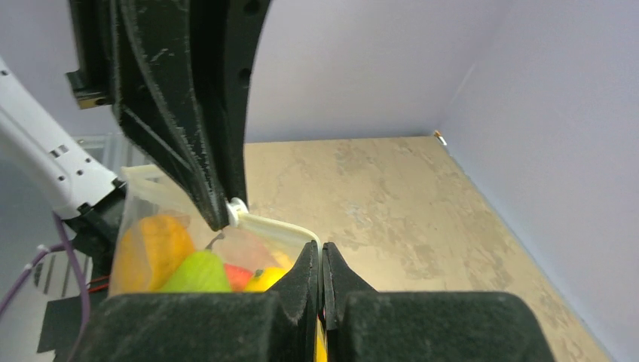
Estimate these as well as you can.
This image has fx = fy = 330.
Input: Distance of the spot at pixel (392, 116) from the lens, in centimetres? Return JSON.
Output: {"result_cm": 86.9}
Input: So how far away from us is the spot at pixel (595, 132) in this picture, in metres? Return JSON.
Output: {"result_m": 0.587}
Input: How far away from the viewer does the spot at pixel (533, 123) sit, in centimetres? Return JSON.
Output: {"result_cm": 69.2}
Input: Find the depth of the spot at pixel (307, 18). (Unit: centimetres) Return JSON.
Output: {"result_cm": 61.5}
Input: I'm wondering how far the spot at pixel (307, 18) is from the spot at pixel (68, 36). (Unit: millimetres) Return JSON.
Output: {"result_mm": 397}
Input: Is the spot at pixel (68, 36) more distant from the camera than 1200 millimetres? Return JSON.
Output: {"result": false}
